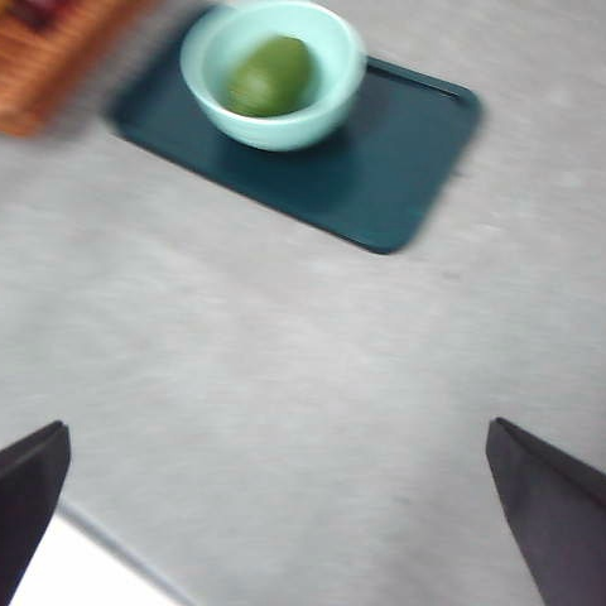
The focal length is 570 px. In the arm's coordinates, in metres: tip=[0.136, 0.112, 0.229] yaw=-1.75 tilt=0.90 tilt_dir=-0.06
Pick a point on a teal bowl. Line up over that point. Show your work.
Teal bowl: at (230, 32)
Going straight down, the gripper lands at: (329, 552)
Offset right in the picture ≈ -0.058 m
Offset up in the picture ≈ 0.343 m
Picture right, in the arm's axes = (cos(yaw), sin(yaw)) = (cos(-1.75), sin(-1.75)) = (-0.178, -0.984)
Picture up, in the arm's axes = (-sin(yaw), cos(yaw)) = (0.984, -0.178)
Move = offset right × picture right + offset up × picture up = -0.058 × (-0.178, -0.984) + 0.343 × (0.984, -0.178) = (0.348, -0.004) m
Goal = tip + move = (0.136, 0.112) + (0.348, -0.004) = (0.484, 0.108) m
Distance to move = √(0.348² + (-0.004)²) = 0.348 m
Lined up before moving (within 0.02 m)? 0.348 ≥ 0.02, so no
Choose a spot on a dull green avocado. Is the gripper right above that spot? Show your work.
Dull green avocado: at (269, 82)
Going straight down, the gripper lands at: (329, 552)
Offset right in the picture ≈ -0.028 m
Offset up in the picture ≈ 0.291 m
Picture right, in the arm's axes = (cos(yaw), sin(yaw)) = (cos(-1.75), sin(-1.75)) = (-0.178, -0.984)
Picture up, in the arm's axes = (-sin(yaw), cos(yaw)) = (0.984, -0.178)
Move = offset right × picture right + offset up × picture up = -0.028 × (-0.178, -0.984) + 0.291 × (0.984, -0.178) = (0.291, -0.024) m
Goal = tip + move = (0.136, 0.112) + (0.291, -0.024) = (0.427, 0.088) m
Distance to move = √(0.291² + (-0.024)²) = 0.292 m
Lined up (within 0.02 m)? 0.292 ≥ 0.02, so no
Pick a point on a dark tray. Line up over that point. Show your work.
Dark tray: at (366, 183)
Going straight down, the gripper lands at: (329, 552)
Offset right in the picture ≈ 0.036 m
Offset up in the picture ≈ 0.245 m
Picture right, in the arm's axes = (cos(yaw), sin(yaw)) = (cos(-1.75), sin(-1.75)) = (-0.178, -0.984)
Picture up, in the arm's axes = (-sin(yaw), cos(yaw)) = (0.984, -0.178)
Move = offset right × picture right + offset up × picture up = 0.036 × (-0.178, -0.984) + 0.245 × (0.984, -0.178) = (0.235, -0.079) m
Goal = tip + move = (0.136, 0.112) + (0.235, -0.079) = (0.371, 0.033) m
Distance to move = √(0.235² + (-0.079)²) = 0.248 m
Lined up before moving (within 0.02 m)? 0.248 ≥ 0.02, so no
